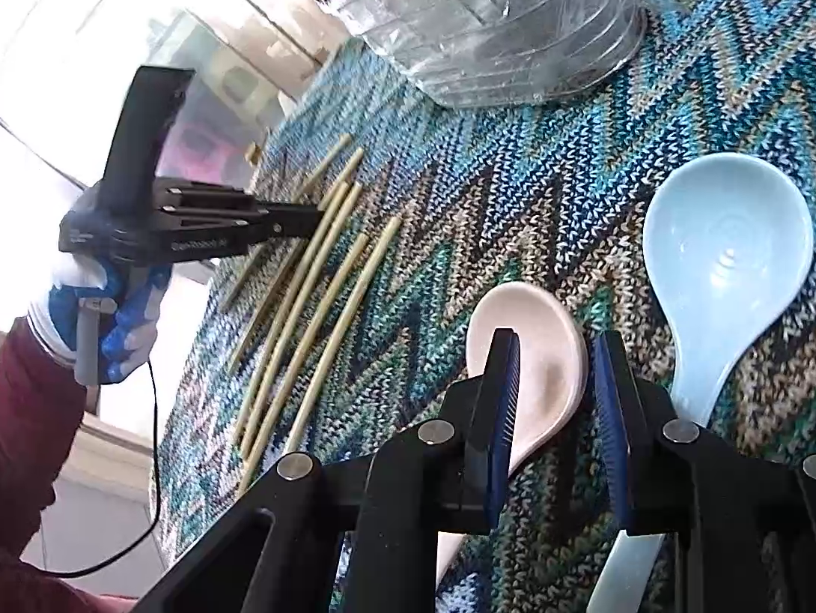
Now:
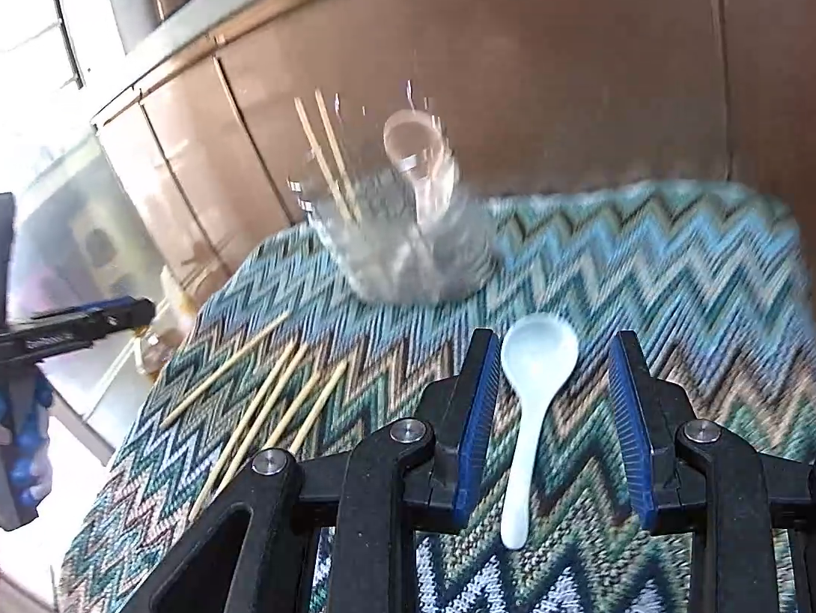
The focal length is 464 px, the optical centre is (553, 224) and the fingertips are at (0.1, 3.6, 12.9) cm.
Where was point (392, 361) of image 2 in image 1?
[462, 218]
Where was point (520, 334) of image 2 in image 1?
[689, 189]
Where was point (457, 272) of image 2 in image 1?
[569, 54]
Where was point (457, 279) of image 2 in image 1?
[572, 66]
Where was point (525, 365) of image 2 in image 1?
[689, 274]
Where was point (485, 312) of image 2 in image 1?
[624, 120]
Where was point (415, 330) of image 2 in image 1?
[502, 157]
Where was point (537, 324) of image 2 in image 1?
[726, 164]
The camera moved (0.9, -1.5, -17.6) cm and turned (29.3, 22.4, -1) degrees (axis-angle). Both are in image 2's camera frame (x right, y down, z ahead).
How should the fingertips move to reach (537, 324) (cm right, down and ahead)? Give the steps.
Same point in image 1: (726, 164)
Lens distortion: small
Corrected for the turn = (726, 164) rotated by (-29.3, -22.4, 1) degrees = (537, 411)
Parallax in y = 411 - 324 = 87 px
Pixels from centre = 411 - 224 = 187 px
Depth = (focal length × move down - pixels from centre × move ahead) / parallax = (464 × (-1.5) - 187 × (-17.6)) / 87 = (-696 - (-3291.2)) / 87 = 2595.2 / 87 = 29.8 cm
Right of the camera = (x - centre x) × depth / focal length = (537 - 553) × 29.8 / 464 = -1.0 cm
Down from the camera = (y - centre y) × depth / focal length = (324 - 224) × 29.8 / 464 = 6.4 cm
Offset = (right, down, depth) - fingertips = (-1.0, 6.4, 29.8) - (0.1, 3.6, 12.9) = (-1.1, 2.8, 16.9) cm
If I closed now, would that point be between the fingertips? no
